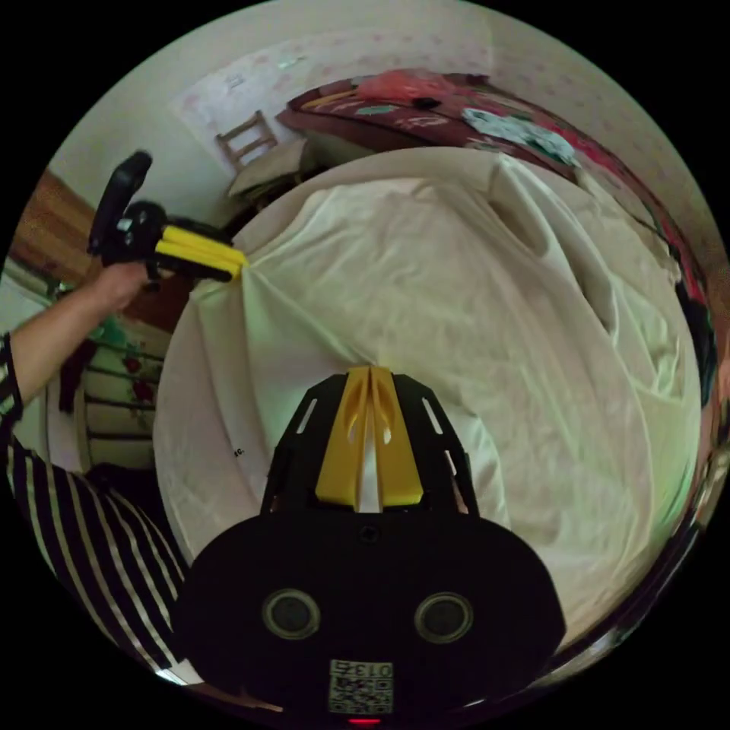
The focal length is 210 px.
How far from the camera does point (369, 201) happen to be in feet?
0.682

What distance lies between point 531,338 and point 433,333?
0.091 metres

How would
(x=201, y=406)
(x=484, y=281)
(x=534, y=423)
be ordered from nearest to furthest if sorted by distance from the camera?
1. (x=534, y=423)
2. (x=484, y=281)
3. (x=201, y=406)

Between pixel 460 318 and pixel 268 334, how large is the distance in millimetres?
179

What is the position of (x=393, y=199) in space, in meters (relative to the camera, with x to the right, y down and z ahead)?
(0.033, -0.211, 0.212)

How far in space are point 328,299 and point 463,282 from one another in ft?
0.420

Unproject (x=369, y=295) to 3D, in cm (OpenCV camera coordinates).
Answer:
(0.2, -7.0, 18.7)

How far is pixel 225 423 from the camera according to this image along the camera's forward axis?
7.60 inches

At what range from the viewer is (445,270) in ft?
0.595

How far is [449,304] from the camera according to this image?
174 millimetres

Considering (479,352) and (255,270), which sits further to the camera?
(255,270)

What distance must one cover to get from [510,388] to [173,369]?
41.4cm

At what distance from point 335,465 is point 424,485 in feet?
0.098

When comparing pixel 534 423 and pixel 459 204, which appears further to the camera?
pixel 459 204

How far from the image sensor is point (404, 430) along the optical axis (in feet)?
0.262

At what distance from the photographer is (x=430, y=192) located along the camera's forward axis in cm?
20.6

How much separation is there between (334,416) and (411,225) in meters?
0.219

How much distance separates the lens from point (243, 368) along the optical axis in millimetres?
198

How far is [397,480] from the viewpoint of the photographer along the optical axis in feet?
0.207

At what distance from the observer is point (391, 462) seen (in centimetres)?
6.9

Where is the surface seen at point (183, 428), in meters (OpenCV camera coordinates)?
(-0.242, 0.074, 0.215)

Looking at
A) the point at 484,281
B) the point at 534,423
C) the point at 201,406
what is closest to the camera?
the point at 534,423
